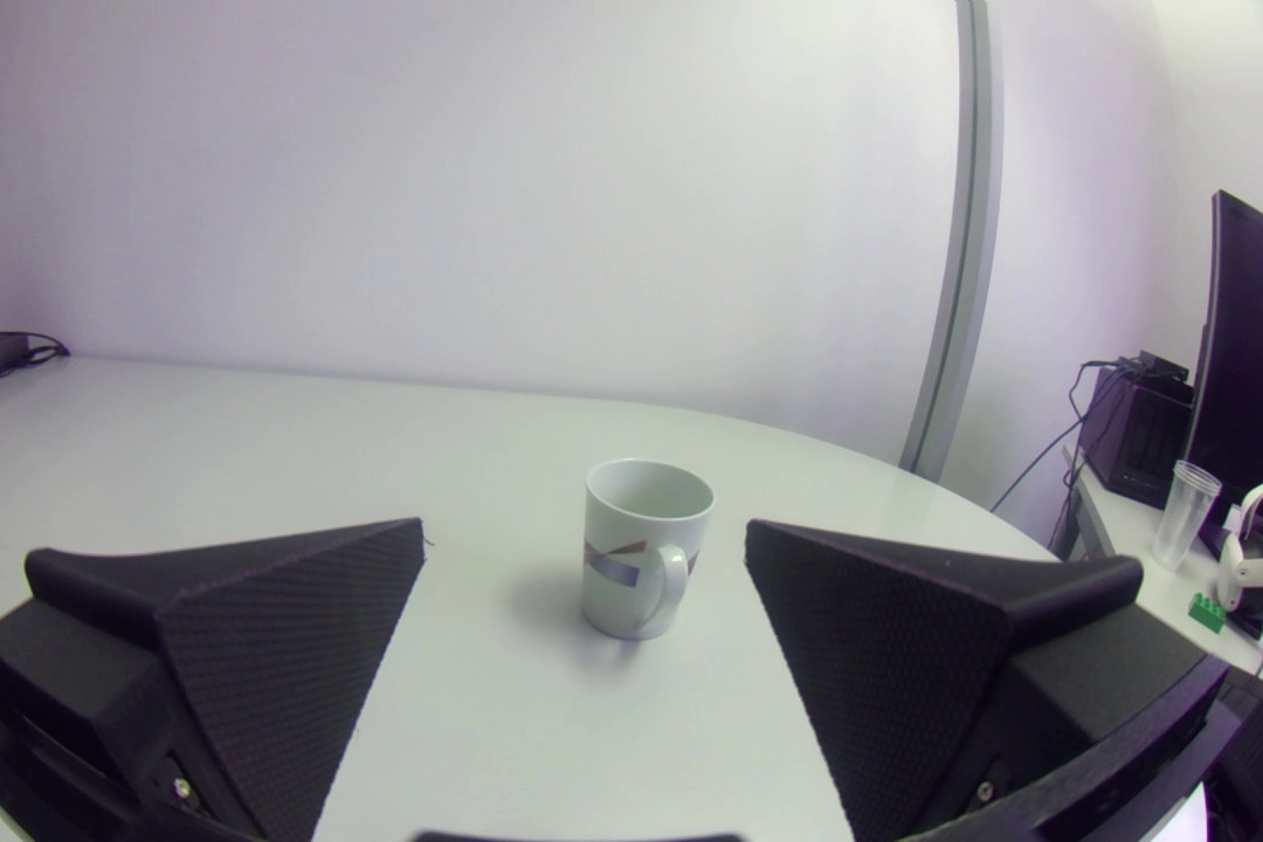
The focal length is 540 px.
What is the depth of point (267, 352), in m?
0.758
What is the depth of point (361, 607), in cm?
7.8
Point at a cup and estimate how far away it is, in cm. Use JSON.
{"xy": [635, 592], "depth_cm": 30.4}
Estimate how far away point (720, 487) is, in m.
0.555
